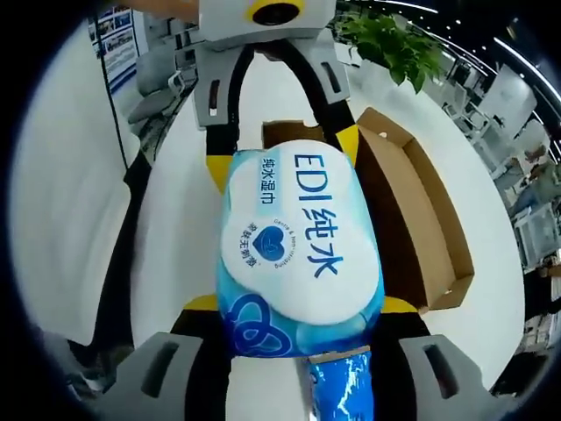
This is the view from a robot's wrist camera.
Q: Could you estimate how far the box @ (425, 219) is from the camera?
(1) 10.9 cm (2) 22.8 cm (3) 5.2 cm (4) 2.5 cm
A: 2
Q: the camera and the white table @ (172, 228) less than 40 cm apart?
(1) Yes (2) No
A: 1
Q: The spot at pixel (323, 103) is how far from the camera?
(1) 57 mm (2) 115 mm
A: 2
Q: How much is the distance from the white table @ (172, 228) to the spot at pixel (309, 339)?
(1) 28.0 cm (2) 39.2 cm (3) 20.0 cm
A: 1
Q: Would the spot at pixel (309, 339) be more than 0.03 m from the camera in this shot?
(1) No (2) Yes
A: 2
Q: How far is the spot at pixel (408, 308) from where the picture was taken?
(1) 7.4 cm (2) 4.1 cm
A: 1
